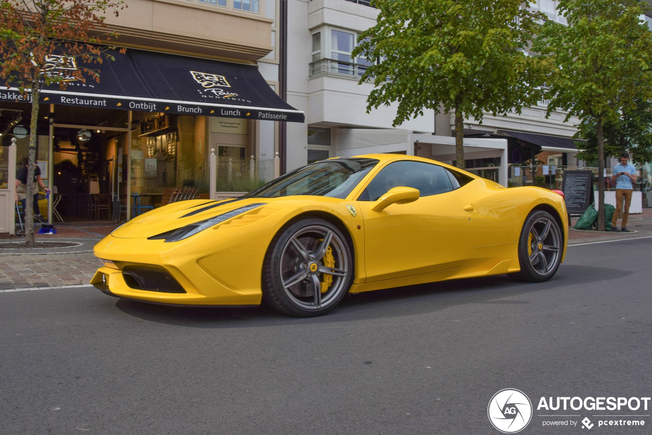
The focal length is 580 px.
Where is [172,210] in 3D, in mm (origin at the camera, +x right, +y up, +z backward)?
(-1276, 60, -4852)

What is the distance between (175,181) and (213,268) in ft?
38.4

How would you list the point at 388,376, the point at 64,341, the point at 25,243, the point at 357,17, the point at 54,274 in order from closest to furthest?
the point at 388,376 → the point at 64,341 → the point at 54,274 → the point at 25,243 → the point at 357,17

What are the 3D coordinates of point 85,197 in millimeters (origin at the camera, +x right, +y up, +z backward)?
(-6496, 549, -15805)

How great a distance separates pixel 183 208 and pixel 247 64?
1160cm

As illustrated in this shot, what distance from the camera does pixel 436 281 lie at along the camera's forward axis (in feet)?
17.4

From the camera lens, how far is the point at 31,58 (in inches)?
333

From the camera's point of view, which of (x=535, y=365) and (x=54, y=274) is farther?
(x=54, y=274)

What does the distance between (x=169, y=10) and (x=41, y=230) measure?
19.9 ft

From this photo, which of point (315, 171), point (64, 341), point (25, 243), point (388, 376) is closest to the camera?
point (388, 376)

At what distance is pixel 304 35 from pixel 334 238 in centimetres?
1452

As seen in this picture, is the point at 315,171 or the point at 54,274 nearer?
the point at 315,171

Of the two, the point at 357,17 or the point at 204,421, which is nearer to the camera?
the point at 204,421

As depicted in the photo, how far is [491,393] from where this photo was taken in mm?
2801

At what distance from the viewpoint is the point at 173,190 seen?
14.7m

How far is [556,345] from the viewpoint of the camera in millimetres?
3656

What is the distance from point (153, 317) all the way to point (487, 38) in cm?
864

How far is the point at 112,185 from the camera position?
1584 cm

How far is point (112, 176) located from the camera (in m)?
15.8

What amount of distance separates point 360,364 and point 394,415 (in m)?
0.71

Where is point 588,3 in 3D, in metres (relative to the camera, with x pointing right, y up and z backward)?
(6.44, 5.25, -14.33)

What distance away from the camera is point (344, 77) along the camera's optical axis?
17766 mm

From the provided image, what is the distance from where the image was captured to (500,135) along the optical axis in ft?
74.6
